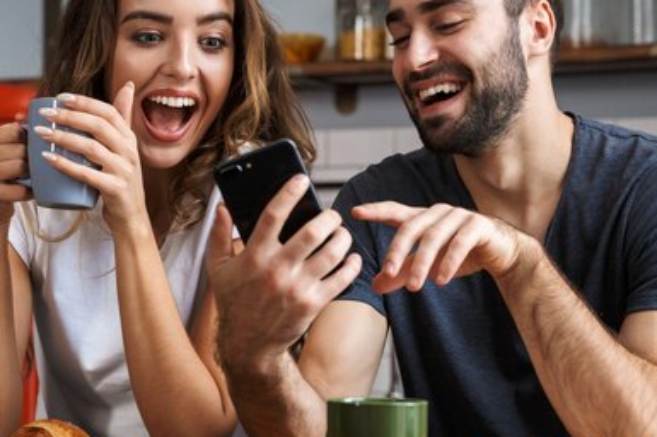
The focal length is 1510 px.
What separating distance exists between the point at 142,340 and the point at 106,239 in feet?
1.03

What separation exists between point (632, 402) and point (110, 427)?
0.72 m

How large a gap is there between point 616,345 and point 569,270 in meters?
0.29

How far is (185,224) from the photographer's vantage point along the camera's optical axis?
6.86ft

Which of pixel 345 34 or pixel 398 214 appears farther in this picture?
pixel 345 34

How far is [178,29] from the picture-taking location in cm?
207

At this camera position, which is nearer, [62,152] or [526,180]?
[62,152]

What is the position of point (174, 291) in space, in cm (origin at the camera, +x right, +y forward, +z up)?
(-21, 206, -10)

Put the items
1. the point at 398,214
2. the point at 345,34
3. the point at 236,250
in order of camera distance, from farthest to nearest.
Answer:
the point at 345,34 > the point at 236,250 > the point at 398,214

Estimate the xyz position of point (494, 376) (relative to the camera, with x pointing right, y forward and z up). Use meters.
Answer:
(0.22, 1.98, -0.21)

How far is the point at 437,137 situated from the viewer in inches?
79.7

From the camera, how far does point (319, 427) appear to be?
177 cm

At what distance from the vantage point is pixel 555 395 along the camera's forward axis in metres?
1.73

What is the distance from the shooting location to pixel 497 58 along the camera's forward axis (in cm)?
205

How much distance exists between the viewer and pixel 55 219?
6.91ft

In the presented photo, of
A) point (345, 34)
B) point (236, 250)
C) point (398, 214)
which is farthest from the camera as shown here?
point (345, 34)

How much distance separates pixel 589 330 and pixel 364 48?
2.11m

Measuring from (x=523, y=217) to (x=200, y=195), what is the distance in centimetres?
44

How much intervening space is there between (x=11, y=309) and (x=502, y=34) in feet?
2.49

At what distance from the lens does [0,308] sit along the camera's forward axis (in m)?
1.92

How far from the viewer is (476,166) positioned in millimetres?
2096

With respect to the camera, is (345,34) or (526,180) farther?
(345,34)

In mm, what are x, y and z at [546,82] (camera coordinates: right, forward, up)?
(311, 2159, 193)
